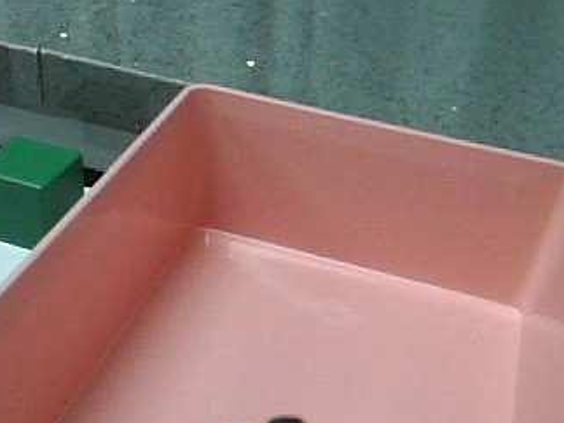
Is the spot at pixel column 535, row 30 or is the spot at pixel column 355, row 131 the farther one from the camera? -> spot at pixel column 535, row 30
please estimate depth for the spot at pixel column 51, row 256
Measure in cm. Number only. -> 37.7
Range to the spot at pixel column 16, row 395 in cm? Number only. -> 36.8
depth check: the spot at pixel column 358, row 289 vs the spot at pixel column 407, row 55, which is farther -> spot at pixel column 407, row 55
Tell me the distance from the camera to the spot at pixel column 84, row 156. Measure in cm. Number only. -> 58.8
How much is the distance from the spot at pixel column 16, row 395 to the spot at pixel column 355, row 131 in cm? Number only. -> 24.2
